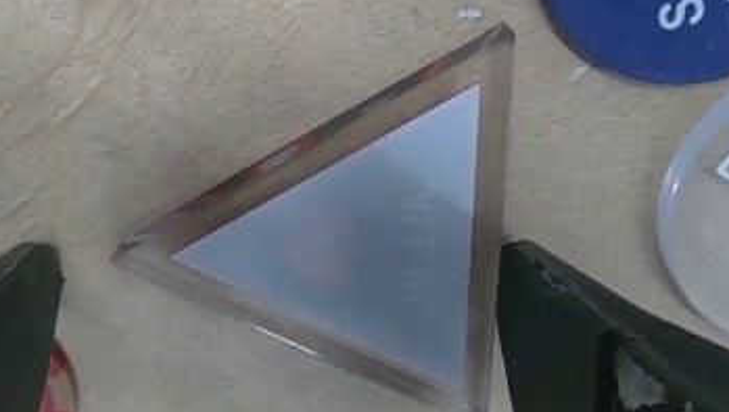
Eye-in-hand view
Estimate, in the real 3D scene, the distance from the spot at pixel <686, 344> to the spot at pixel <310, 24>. Roughly 0.068 metres.
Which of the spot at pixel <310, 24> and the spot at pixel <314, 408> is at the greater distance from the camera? The spot at pixel <314, 408>, it's more distant.
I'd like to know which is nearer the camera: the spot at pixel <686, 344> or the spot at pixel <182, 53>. The closer one is the spot at pixel <686, 344>.
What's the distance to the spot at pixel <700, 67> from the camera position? The camera is 0.140 metres from the spot at pixel <700, 67>.
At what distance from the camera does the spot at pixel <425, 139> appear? The depth is 0.144 metres.
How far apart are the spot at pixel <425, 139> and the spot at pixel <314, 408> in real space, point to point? I'd say 0.055 metres.
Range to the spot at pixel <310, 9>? I'd estimate 0.134 metres.
